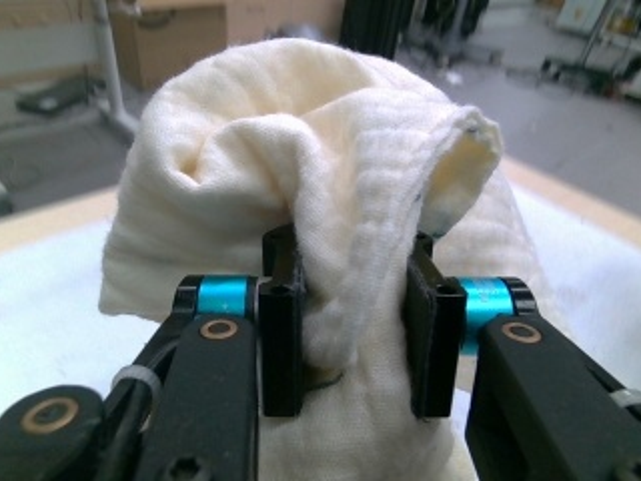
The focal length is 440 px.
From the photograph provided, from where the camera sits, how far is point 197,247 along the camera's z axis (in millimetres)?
121

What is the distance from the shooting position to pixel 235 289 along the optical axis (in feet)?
0.269

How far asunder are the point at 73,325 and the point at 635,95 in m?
3.496

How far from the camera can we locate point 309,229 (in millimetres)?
93

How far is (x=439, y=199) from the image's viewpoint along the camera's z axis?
0.122 meters

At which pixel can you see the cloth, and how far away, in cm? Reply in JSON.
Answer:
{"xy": [317, 189], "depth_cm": 9.5}

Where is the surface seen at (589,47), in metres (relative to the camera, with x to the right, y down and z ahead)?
(2.003, -1.441, 3.311)

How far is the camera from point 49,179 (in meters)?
1.512

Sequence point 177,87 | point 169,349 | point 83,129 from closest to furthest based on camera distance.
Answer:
point 169,349 < point 177,87 < point 83,129

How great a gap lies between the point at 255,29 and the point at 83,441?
3044 millimetres

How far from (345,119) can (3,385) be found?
265 mm

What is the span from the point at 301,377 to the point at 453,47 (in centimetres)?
350.3

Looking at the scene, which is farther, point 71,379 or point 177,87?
point 71,379

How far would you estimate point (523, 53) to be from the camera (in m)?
3.517

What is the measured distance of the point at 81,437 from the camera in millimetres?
48

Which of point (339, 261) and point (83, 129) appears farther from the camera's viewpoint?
point (83, 129)

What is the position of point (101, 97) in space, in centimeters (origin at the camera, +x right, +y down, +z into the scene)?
(-103.2, -67.3, 198.8)

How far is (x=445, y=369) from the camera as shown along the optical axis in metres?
0.082
